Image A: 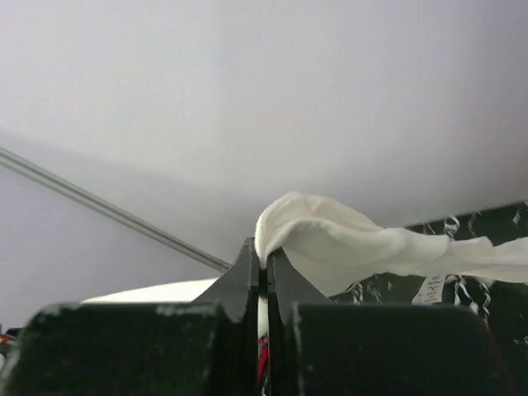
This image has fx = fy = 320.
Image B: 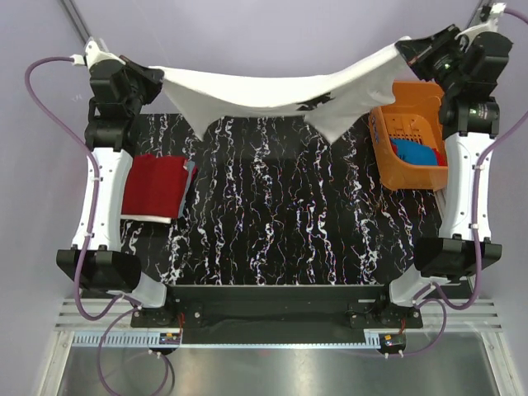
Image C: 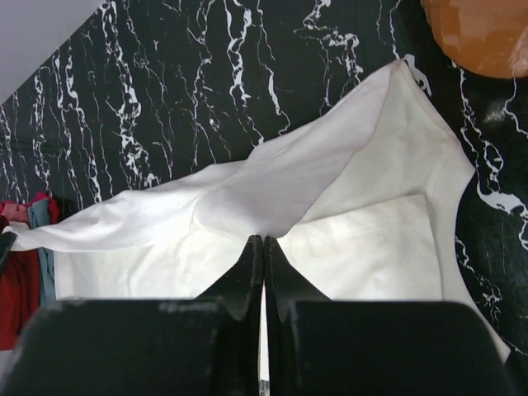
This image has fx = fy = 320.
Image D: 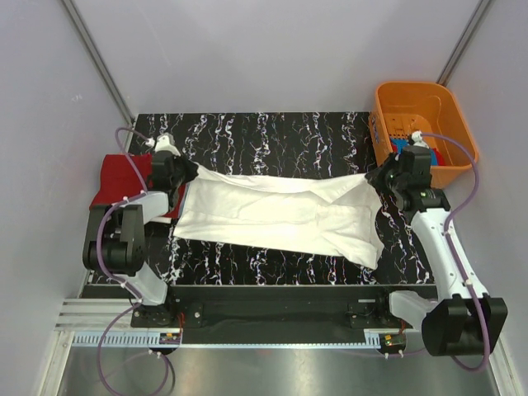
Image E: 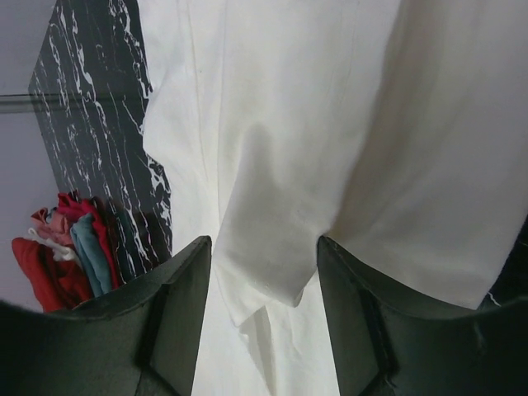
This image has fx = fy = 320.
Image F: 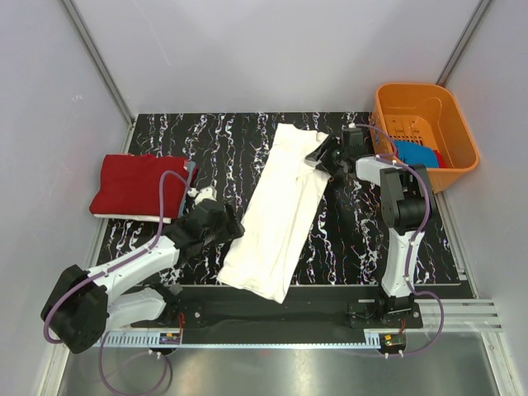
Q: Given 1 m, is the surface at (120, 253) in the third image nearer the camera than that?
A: Yes
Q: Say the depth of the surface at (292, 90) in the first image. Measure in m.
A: 0.458 m
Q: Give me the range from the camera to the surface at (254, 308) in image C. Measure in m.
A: 0.072 m
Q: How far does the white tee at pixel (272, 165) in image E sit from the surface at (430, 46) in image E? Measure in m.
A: 0.080 m
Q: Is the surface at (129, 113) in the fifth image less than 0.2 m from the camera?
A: No
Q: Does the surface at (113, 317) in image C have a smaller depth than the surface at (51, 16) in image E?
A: Yes
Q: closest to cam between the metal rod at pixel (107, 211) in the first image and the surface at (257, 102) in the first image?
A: The surface at (257, 102) in the first image
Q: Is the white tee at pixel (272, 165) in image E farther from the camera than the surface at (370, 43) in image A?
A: No
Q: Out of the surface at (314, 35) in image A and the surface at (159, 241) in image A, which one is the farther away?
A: The surface at (159, 241) in image A
